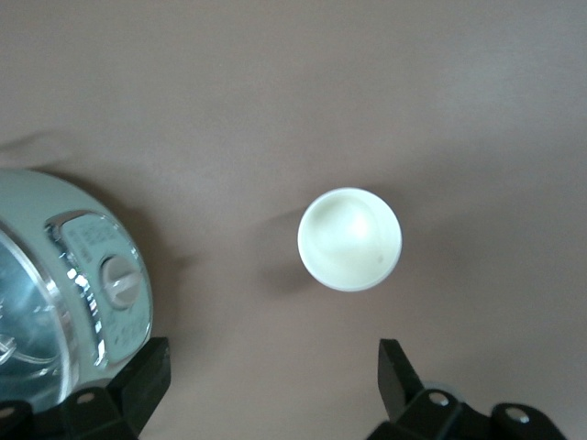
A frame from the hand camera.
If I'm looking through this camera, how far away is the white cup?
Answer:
0.306 m
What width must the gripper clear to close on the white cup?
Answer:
0.077 m
